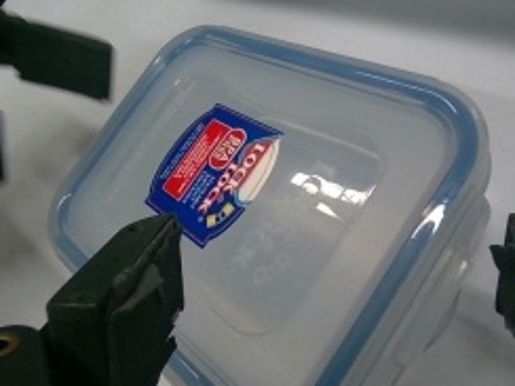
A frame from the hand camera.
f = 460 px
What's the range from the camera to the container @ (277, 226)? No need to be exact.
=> Looks like 11cm.
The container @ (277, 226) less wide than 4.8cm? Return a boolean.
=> false
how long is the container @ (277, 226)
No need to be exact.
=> Around 13cm, longest side.
